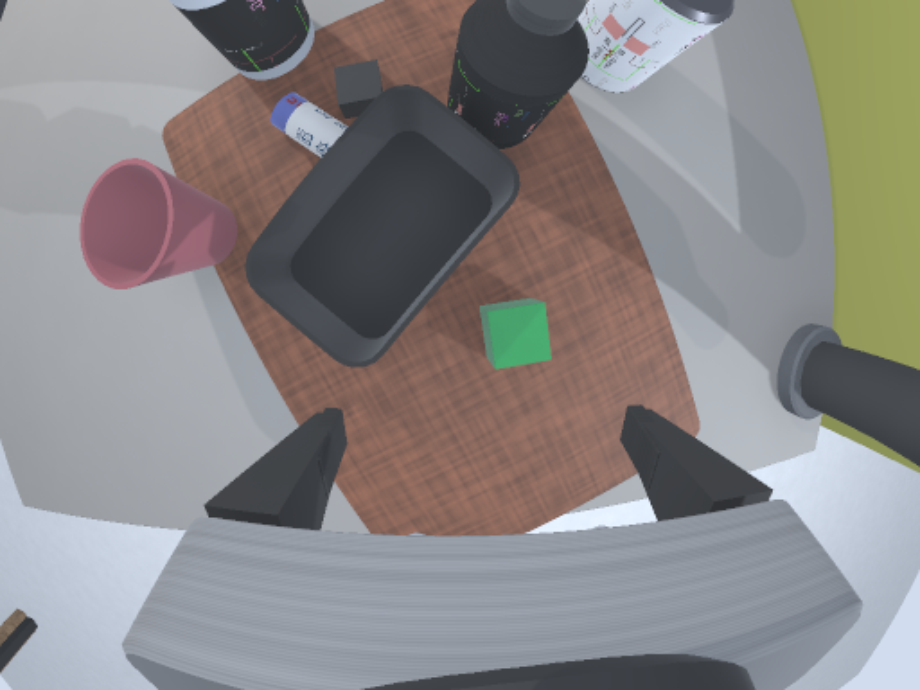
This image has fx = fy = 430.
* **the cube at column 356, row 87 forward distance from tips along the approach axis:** 157 mm
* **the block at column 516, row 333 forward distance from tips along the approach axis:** 124 mm
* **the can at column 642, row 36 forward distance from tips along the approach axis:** 119 mm
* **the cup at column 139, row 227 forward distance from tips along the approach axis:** 106 mm
